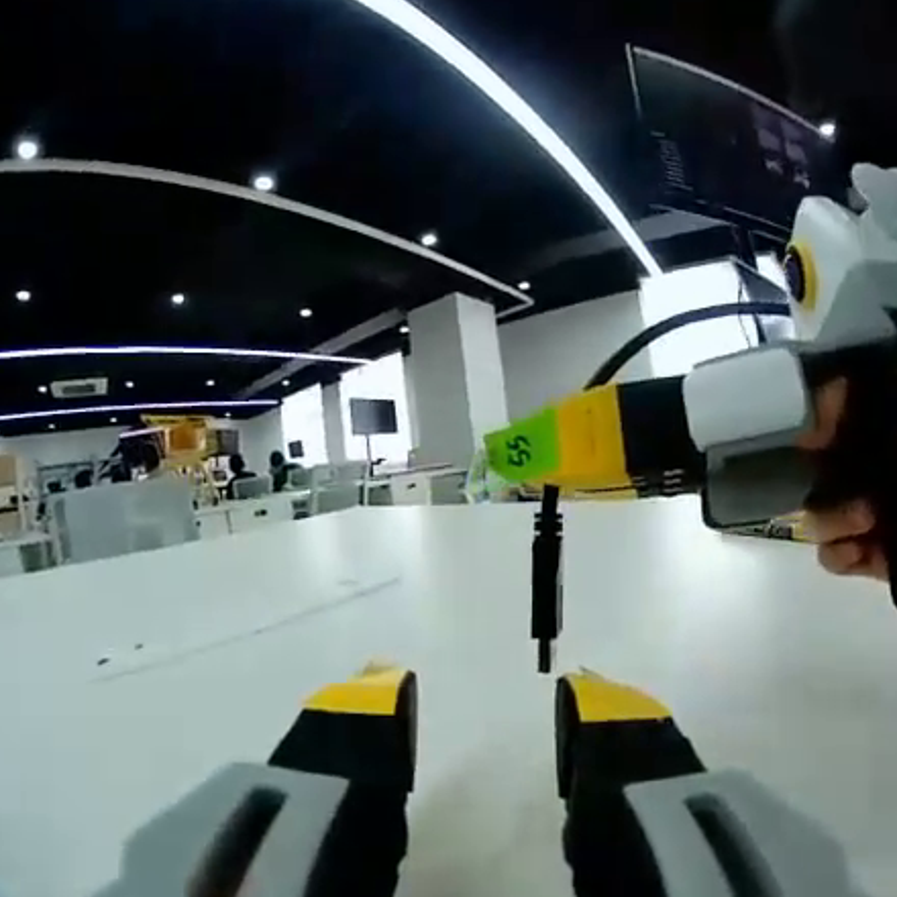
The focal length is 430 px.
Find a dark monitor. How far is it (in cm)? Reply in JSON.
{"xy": [370, 414], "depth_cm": 409.7}
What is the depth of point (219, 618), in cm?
28.7
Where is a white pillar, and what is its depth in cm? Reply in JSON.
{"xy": [459, 404], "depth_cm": 426.5}
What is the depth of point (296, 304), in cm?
426.4
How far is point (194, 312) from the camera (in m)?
3.720
